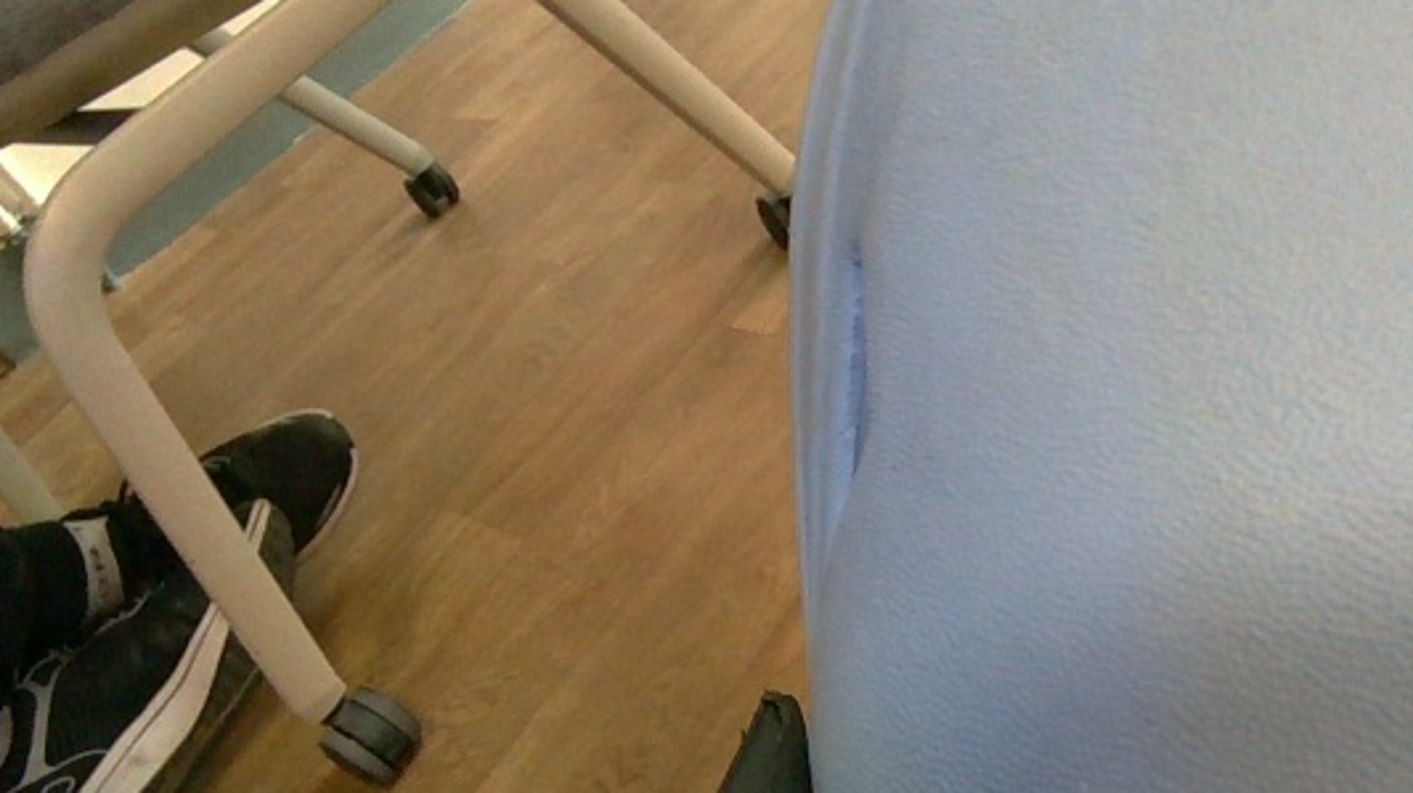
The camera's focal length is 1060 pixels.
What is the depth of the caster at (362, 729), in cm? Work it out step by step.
True size ≈ 5.5 cm
Edges: (335, 711), (407, 760)
Size in the image = √((407 − 335)² + (760 − 711)²) = 87 px
Distance from the camera = focal length × true size ÷ size in the image = 1060 × 5.5 ÷ 87 = 67.0 cm
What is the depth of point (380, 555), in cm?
85.0
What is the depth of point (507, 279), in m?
1.074
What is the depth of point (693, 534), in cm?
73.4
